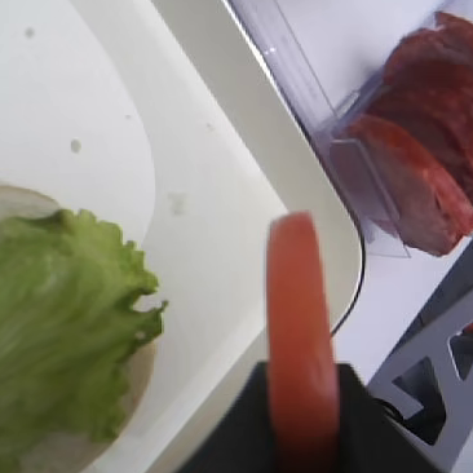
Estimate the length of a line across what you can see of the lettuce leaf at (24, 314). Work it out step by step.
Real size: about 6.1 cm
Endpoints: (24, 220), (24, 452)
Size in the image = 452 - 220 = 232 px
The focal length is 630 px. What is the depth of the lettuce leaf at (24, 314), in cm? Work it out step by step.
Distance from the camera = focal length * real size / size in the image = 630 * 6.1 / 232 = 16.6 cm
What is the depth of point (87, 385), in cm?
16.6
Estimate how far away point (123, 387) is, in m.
0.168
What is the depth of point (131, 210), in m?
0.207
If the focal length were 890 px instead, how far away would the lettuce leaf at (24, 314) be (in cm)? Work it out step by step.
Distance from the camera = focal length * real size / size in the image = 890 * 6.1 / 232 = 23.4 cm
